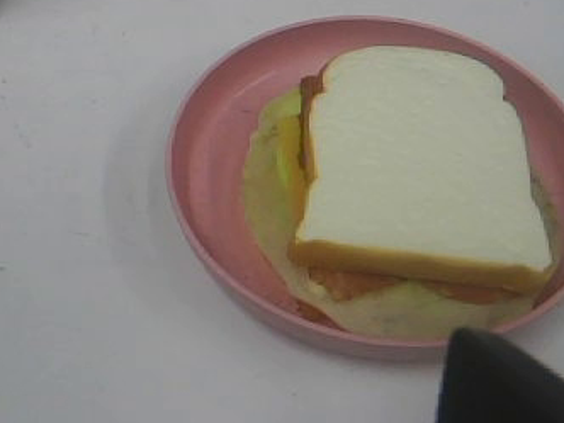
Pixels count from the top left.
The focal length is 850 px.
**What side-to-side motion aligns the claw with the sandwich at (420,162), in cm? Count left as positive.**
-11.0

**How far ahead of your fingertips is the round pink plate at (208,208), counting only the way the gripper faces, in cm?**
29.0

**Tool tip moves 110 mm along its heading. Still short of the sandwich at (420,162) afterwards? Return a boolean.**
True

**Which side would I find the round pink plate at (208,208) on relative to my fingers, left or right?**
right

